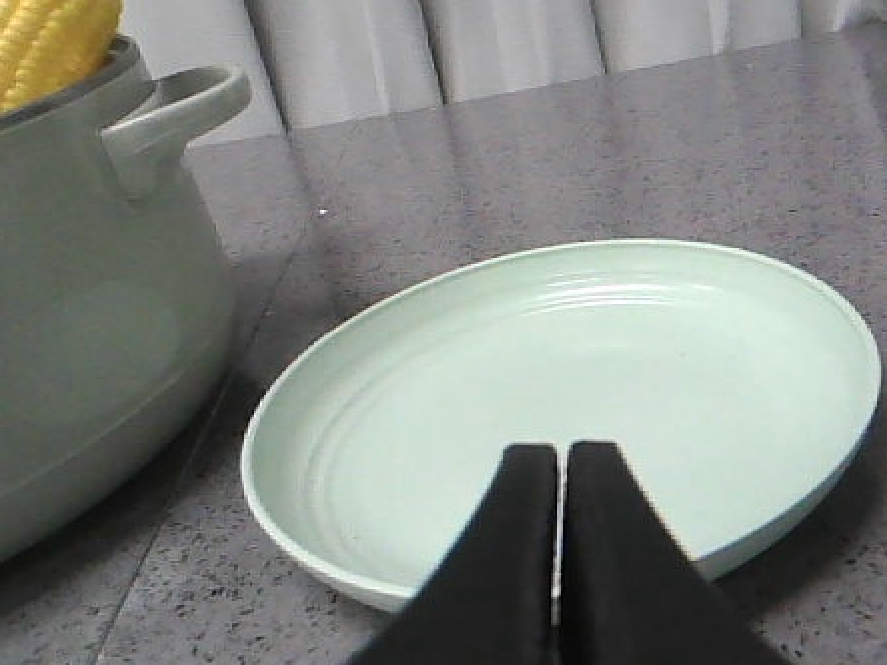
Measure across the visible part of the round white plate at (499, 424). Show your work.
Real size ~ 19.1 cm
Edges: (241, 450), (877, 386)
Size in the image = sqrt((877 - 241)**2 + (450 - 386)**2) = 639 px
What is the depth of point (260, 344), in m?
0.44
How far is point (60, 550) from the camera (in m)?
0.33
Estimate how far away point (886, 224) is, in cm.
44.6
